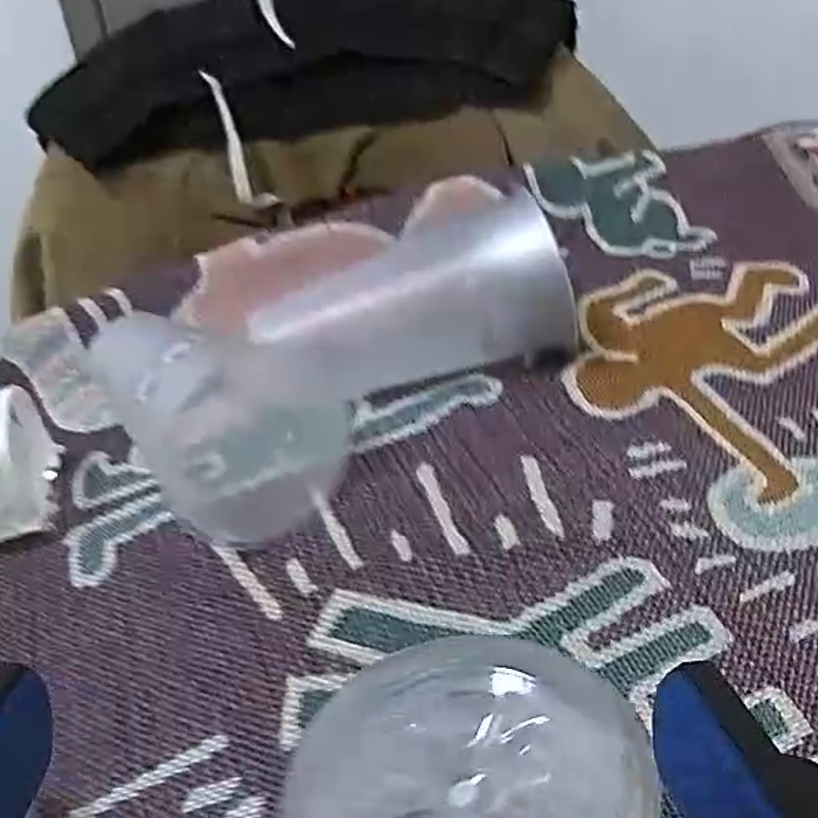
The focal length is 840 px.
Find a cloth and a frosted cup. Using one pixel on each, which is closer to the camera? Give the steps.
Cloth: at (92, 229), depth ≈ 67.7 cm
Frosted cup: at (472, 292), depth ≈ 38.7 cm
Depths: 38.7 < 67.7
Closer: frosted cup
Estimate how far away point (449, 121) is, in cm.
67.5
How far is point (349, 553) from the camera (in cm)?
34.8
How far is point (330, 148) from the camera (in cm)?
72.1
